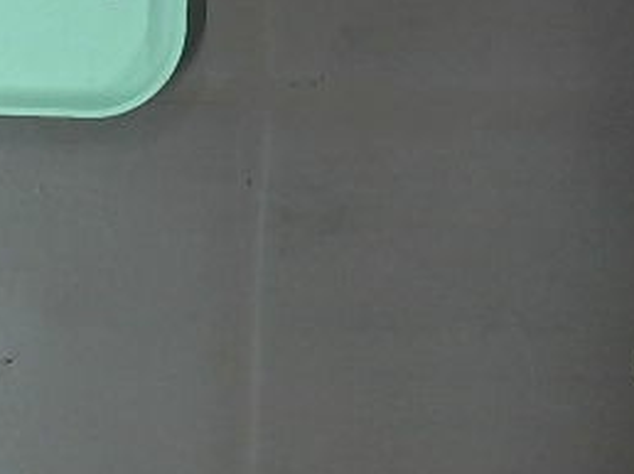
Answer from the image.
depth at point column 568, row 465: 470 millimetres
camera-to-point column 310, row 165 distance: 440 millimetres
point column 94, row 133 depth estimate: 429 millimetres
